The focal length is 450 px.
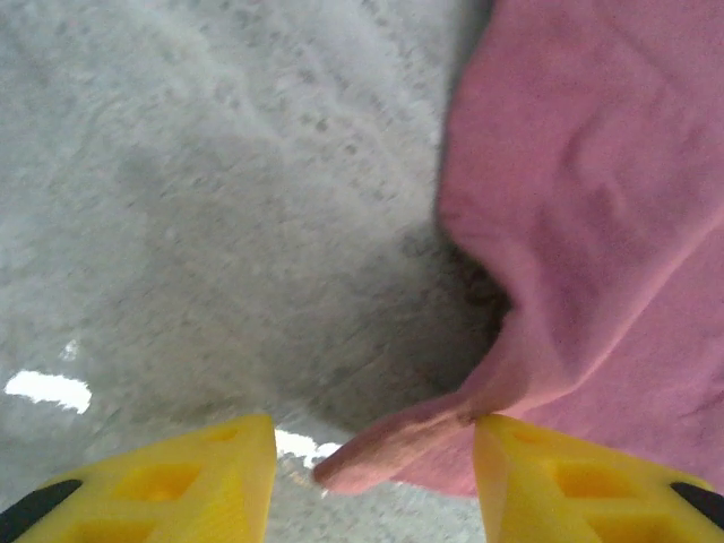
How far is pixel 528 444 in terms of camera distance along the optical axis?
7.6 cm

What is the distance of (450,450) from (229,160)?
0.09 meters

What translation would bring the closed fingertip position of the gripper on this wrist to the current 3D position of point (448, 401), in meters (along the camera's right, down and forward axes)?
(0.018, -0.005, 0.011)

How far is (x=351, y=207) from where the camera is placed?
0.335 feet

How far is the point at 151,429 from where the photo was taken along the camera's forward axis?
9.7 cm

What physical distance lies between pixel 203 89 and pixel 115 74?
0.61 inches

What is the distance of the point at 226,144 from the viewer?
91 mm

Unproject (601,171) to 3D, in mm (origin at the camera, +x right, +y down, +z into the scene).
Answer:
(63, -27, 119)

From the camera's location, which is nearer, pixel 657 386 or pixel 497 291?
pixel 497 291

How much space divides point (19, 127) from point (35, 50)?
0.01 m

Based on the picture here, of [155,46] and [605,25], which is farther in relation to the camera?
[605,25]

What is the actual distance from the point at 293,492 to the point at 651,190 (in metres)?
0.12

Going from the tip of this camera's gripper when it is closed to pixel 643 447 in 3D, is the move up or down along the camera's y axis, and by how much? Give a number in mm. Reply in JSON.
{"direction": "down", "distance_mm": 22}

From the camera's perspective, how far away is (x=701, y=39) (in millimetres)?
126

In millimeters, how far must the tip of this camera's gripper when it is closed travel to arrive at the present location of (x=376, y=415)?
21

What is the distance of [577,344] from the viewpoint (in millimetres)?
113

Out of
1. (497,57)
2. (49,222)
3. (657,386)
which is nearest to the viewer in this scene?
(49,222)

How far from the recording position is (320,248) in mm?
101

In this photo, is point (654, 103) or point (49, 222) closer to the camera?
point (49, 222)

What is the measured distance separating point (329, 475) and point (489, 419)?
4.2cm

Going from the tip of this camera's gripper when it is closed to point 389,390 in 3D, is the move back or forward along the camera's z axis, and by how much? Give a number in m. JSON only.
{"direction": "forward", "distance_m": 0.021}

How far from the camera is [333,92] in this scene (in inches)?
3.79

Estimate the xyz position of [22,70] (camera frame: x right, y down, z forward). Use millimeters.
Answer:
(-62, -36, 79)

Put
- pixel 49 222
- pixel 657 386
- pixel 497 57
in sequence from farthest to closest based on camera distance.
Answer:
1. pixel 657 386
2. pixel 497 57
3. pixel 49 222

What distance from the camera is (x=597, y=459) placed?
0.230 feet

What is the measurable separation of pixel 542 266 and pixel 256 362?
0.08m

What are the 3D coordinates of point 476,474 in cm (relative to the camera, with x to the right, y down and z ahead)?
(2.3, 4.2, 9.2)
